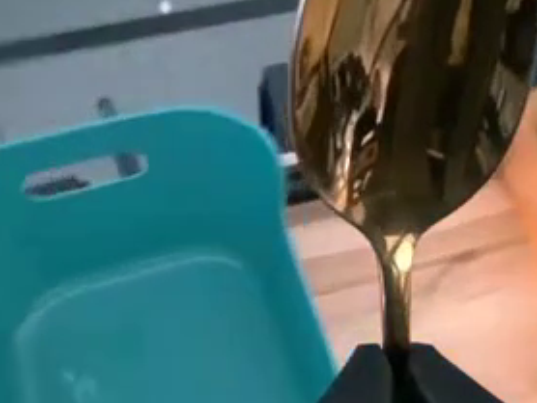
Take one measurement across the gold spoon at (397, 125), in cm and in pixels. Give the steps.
Physical size ≈ 3.7 cm
Edge pixels: (289, 108), (510, 143)
Size in the image = √((510 - 289)² + (143 - 108)²) = 224 px
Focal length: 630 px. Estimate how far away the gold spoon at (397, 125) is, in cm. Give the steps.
Depth = focal length × physical size / size in the image = 630 × 3.7 / 224 = 10.4 cm
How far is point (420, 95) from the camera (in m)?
0.10
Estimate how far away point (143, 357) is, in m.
0.36
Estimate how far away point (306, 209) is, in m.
0.41
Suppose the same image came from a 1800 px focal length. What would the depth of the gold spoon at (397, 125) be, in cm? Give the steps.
Depth = focal length × physical size / size in the image = 1800 × 3.7 / 224 = 29.7 cm
